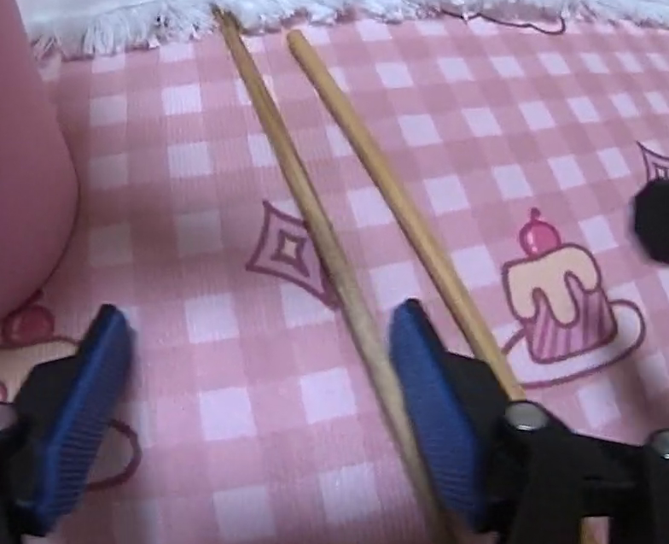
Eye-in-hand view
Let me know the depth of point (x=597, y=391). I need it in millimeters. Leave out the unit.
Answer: 133
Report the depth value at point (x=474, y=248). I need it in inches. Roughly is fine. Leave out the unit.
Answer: 6
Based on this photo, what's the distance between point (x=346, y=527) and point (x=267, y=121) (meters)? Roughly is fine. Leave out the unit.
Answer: 0.11
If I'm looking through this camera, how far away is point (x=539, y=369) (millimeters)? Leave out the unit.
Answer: 134
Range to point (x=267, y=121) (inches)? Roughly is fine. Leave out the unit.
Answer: 6
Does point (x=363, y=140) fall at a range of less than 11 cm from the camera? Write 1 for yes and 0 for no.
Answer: 0
